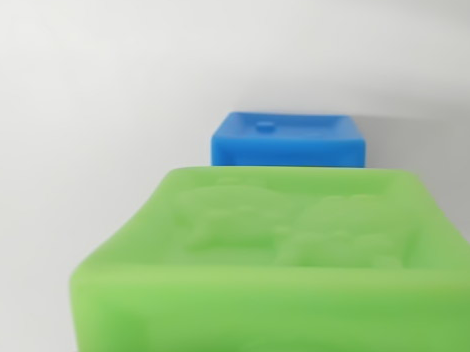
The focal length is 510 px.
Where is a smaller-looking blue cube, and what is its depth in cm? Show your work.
Location: (249, 139)
Edge pixels: (212, 138), (364, 140)
Apparent size = sqrt((364 - 212)^2 + (140 - 138)^2) = 152 px
Real size: about 5.2 cm
Depth = focal length * real size / apparent size = 510 * 5.2 / 152 = 17.4 cm
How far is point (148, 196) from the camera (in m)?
0.23
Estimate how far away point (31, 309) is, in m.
0.25
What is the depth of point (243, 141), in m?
0.17
